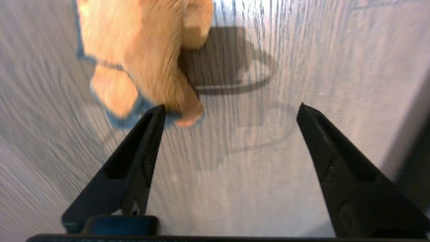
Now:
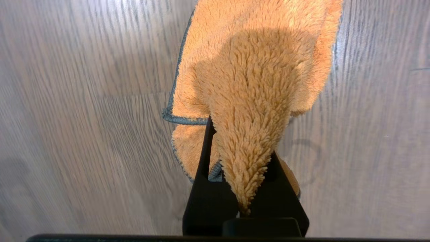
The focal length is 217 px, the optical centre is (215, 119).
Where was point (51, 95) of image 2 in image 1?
out of view
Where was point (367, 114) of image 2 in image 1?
[301, 70]
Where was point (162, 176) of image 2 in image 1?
[66, 170]
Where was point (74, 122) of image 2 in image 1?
out of view
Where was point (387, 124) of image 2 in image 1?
[323, 79]
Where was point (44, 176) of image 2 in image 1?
out of view
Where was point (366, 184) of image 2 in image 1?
[301, 145]
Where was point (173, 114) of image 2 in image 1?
moved
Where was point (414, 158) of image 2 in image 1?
[348, 112]
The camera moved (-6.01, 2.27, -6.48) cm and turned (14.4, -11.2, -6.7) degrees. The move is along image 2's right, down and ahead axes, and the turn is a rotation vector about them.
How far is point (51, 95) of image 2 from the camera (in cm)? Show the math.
In image 1: out of view, so can't triangulate
Depth ~ 32.0 cm
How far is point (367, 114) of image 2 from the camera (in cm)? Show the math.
In image 1: (301, 70)
Lens distortion: small
Without the rotation = (301, 70) rotated by (-14.4, 11.2, 6.7) degrees = (355, 137)
Disparity in y = 137 - 114 = 23 px
Pixels from centre = 137 - 119 = 18 px
Depth = (focal length * move down - pixels from centre * move ahead) / disparity = (217 * 2.27 - 18 * (-6.48)) / 23 = (492.59 - (-116.64)) / 23 = 609.23 / 23 = 26.5 cm
